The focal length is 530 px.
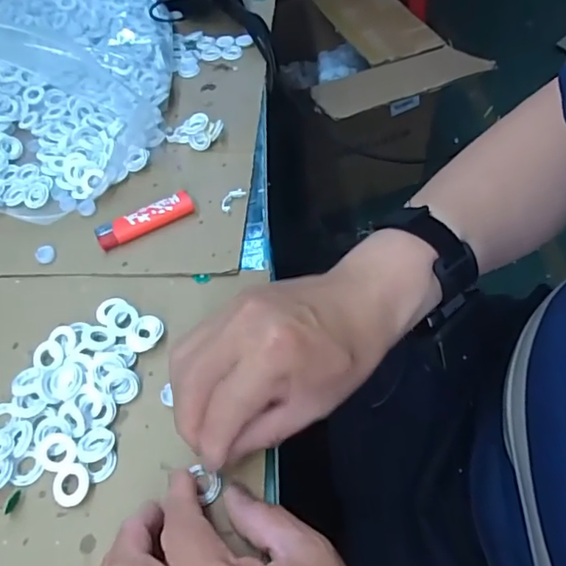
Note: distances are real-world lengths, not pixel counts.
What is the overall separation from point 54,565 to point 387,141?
1116mm

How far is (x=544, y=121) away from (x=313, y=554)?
328mm

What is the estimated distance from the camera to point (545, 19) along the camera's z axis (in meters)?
1.805

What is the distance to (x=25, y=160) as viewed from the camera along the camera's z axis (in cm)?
48.6

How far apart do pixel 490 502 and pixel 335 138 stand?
0.956 meters

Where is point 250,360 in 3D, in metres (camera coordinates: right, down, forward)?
(-0.017, 0.039, 0.278)

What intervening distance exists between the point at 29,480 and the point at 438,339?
0.892 feet

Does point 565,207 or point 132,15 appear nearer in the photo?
point 565,207

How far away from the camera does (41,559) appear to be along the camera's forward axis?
0.303 meters

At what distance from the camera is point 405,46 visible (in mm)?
1098

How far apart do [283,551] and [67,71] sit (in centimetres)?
50.4

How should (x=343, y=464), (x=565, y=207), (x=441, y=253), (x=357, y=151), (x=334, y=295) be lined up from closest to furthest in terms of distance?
(x=334, y=295), (x=441, y=253), (x=565, y=207), (x=343, y=464), (x=357, y=151)

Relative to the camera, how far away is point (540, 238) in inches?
15.63

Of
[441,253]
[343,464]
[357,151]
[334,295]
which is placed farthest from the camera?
[357,151]

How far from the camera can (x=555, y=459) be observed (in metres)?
0.307

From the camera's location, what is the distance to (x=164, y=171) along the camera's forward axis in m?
0.467

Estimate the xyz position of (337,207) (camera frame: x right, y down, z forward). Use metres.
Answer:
(0.139, -0.199, 1.351)

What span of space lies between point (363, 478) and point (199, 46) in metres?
0.474

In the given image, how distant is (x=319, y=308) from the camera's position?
0.976 ft

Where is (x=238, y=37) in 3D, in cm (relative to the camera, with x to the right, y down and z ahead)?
(-5.1, -27.9, 58.0)

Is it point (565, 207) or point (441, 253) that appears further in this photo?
point (565, 207)

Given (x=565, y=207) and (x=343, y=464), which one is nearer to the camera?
(x=565, y=207)

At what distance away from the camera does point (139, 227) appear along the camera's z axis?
0.422 metres
